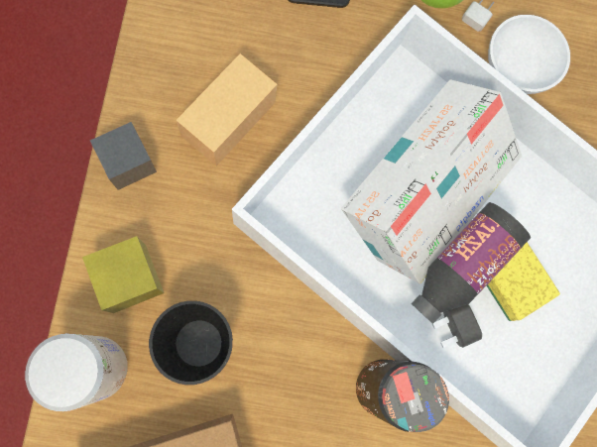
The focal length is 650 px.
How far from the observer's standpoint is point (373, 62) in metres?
0.691

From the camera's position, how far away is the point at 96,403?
66.9cm

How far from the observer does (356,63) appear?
2.504ft

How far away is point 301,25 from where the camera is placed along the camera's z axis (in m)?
0.768

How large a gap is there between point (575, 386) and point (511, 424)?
7.9 cm

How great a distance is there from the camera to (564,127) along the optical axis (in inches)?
27.01

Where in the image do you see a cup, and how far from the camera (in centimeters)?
(190, 342), 68.4 centimeters

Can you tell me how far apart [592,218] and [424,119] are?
246mm

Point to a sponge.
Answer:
(523, 285)

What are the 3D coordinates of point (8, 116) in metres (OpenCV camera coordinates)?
(-0.743, -0.274, 1.662)

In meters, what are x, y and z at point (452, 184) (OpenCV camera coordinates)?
(0.154, -0.039, 0.645)

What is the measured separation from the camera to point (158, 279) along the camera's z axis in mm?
687

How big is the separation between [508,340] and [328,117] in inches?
12.39

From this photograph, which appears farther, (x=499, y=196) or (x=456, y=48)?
(x=499, y=196)

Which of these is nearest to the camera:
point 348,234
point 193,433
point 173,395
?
point 193,433

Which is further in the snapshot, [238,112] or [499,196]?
[499,196]

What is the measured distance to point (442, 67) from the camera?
74.6 centimetres

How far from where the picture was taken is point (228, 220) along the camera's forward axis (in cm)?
71.6

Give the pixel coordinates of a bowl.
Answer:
[530, 53]

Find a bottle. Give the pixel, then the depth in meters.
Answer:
(470, 262), 0.628 meters

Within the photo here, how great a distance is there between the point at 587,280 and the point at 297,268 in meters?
0.338
